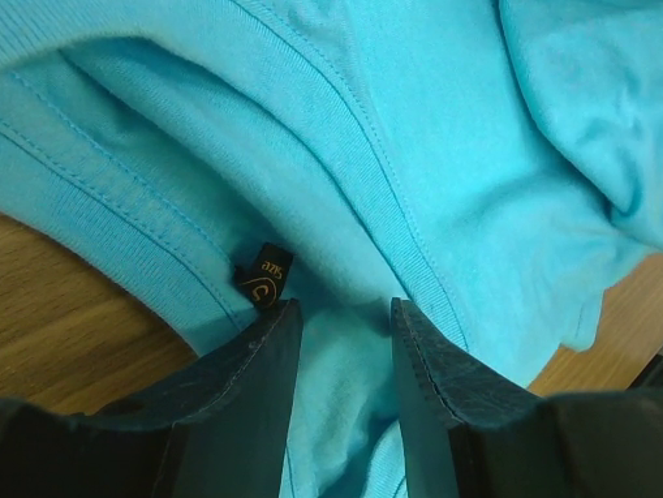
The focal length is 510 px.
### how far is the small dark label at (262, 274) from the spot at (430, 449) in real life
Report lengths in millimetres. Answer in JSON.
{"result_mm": 71}

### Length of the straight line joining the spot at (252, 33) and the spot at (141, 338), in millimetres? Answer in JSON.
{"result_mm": 77}

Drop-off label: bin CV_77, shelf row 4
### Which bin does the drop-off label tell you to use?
The label says to use bin CV_77.

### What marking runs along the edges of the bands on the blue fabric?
Lines of stitching

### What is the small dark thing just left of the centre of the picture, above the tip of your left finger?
It is a small black tag with light lettering on it.

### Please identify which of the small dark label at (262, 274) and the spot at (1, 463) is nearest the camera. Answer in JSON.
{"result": "spot at (1, 463)"}

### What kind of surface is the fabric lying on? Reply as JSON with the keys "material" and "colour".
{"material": "wood", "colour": "brown"}

